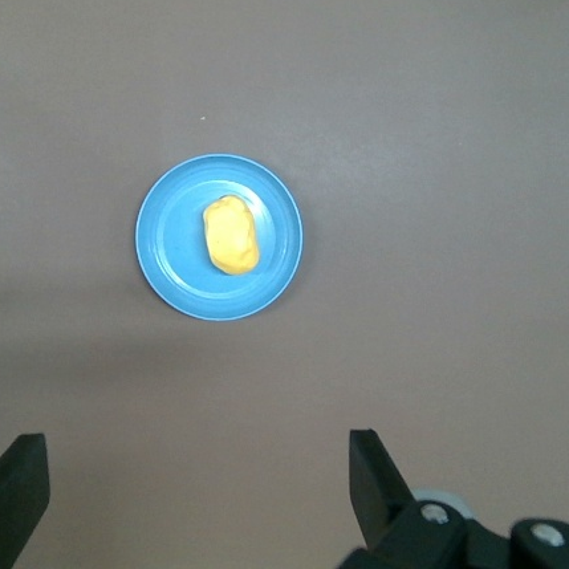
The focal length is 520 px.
the 3d offset from hand to the yellow potato at (227, 218) in hand frame
Answer in inches.
0.4 right, 2.0 up, 16.7 forward

